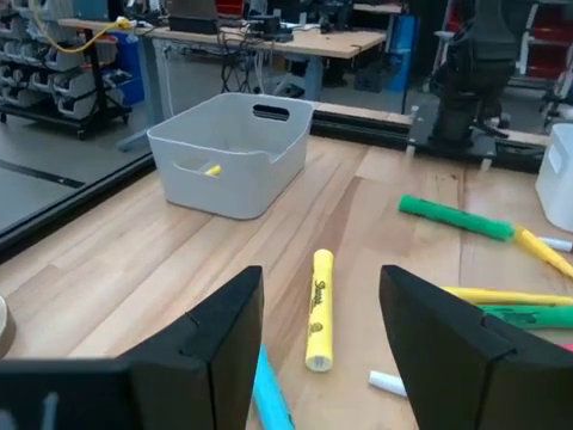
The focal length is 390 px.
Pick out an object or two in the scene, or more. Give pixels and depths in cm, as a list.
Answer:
- yellow marker [319,312]: 29.0 cm

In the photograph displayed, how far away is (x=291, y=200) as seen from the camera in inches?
18.34

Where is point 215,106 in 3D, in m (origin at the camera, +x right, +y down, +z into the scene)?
(-0.098, -0.149, 0.534)

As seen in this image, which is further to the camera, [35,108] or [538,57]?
[538,57]

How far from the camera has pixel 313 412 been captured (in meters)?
0.240

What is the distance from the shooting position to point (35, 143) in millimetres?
2747

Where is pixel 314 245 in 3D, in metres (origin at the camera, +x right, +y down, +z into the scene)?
(0.028, 0.031, 0.389)

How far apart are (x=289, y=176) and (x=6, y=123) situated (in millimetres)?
3443

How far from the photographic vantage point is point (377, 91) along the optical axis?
2632 mm

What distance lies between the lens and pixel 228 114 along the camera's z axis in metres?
0.556

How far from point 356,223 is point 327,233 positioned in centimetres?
3.8

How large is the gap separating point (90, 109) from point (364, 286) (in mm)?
2993

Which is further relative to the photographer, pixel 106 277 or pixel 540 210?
pixel 540 210

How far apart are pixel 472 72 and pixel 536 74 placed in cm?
376.7

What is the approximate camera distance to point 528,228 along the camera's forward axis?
0.425 metres

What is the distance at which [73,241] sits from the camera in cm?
38.2

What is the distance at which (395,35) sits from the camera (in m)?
3.156

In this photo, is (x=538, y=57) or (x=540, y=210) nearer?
(x=540, y=210)
